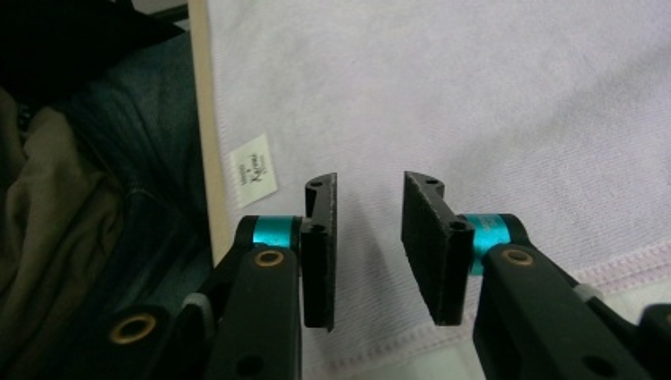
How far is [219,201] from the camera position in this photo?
0.484 ft

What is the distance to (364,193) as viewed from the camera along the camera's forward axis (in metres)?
0.138

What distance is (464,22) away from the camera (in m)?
0.179

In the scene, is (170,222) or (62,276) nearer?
(62,276)

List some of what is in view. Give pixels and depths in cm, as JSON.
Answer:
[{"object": "towel", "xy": [473, 103], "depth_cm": 15.3}]

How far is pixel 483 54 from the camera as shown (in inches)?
6.55

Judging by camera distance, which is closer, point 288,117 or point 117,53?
point 288,117

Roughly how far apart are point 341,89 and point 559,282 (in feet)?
0.429

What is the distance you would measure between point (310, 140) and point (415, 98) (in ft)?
0.170

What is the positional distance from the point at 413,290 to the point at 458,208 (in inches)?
1.41

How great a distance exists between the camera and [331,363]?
123 millimetres

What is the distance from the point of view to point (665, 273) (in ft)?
0.361

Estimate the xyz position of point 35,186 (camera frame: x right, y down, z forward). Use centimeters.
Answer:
(-18.9, -0.2, 21.5)

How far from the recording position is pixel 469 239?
7.2 cm

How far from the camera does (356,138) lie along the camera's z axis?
15.2 cm

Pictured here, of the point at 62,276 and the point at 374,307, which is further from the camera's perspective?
the point at 62,276

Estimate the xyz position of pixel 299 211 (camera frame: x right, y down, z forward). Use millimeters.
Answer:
(-13, 8, 130)

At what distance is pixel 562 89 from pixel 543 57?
21 mm
